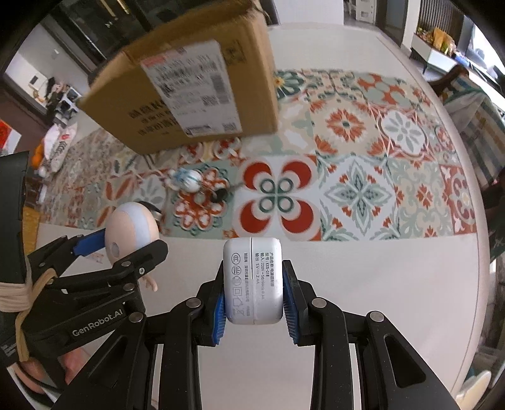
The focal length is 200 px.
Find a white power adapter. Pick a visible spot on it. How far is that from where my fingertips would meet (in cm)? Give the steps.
Where the fingertips would meet: at (257, 270), depth: about 12.9 cm
White power adapter: at (251, 261), depth: about 8.7 cm
Ahead = object depth - fingertip depth = 8.7 - 12.9 = -4.2 cm
Right of the fingertips: about -0.3 cm
Down from the fingertips: about -1.6 cm
Total distance = sqrt(ahead^2 + right^2 + down^2) = sqrt((-4.2)^2 + (-0.3)^2 + (-1.6)^2) = 4.5 cm
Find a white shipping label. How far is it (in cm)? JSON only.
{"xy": [190, 77], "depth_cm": 14.0}
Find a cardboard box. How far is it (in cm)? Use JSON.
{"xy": [123, 100], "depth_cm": 15.0}
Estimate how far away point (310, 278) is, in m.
0.177
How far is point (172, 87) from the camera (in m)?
0.149
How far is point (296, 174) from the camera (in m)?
0.209
